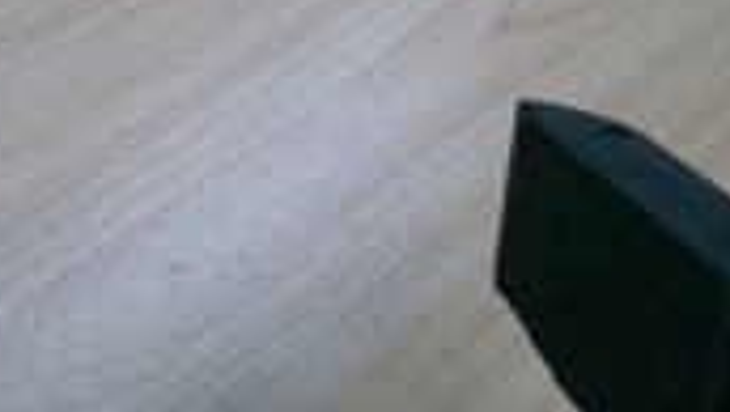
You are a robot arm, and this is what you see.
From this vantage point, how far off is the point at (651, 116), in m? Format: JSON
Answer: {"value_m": 0.183}
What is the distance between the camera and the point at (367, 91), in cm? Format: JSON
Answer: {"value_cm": 17.5}
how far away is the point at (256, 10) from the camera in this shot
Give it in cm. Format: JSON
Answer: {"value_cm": 18.2}
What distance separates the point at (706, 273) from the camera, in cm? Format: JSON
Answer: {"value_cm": 7.7}
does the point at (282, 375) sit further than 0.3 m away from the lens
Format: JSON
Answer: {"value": false}
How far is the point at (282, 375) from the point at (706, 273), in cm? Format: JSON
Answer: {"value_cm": 7.7}
